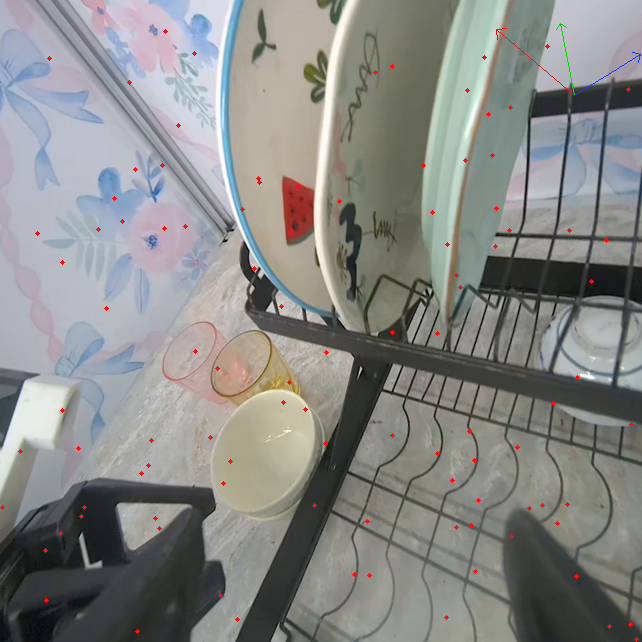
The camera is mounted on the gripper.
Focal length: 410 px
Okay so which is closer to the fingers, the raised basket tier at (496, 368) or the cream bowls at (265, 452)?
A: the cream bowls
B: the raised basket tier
B: the raised basket tier
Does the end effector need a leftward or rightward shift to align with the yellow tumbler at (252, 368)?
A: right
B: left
B: left
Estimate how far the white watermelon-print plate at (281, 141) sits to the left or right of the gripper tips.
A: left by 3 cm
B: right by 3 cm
A: left by 3 cm
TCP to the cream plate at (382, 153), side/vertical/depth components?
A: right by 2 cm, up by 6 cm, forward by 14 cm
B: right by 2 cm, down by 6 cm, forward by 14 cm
A: right by 2 cm, up by 6 cm, forward by 14 cm
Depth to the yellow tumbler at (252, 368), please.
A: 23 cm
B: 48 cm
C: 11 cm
B: 48 cm
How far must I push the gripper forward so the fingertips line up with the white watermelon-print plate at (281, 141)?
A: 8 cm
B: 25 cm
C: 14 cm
C: 14 cm
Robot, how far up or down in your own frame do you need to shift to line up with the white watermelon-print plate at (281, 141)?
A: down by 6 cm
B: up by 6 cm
B: up by 6 cm
